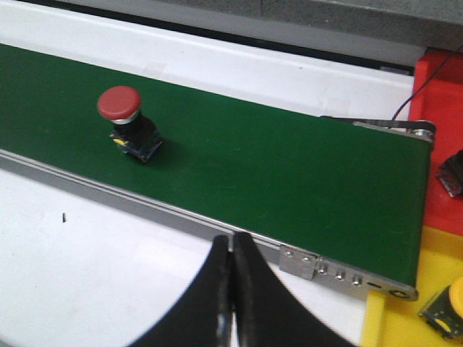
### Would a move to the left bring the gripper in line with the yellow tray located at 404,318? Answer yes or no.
no

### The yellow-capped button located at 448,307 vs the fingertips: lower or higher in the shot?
lower

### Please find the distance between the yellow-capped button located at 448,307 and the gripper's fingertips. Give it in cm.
26.1

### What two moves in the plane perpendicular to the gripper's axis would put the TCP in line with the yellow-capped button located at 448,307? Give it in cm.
right 17.4, down 14.0

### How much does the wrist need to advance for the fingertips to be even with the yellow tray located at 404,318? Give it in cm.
16.4

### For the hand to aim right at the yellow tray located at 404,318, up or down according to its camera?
down

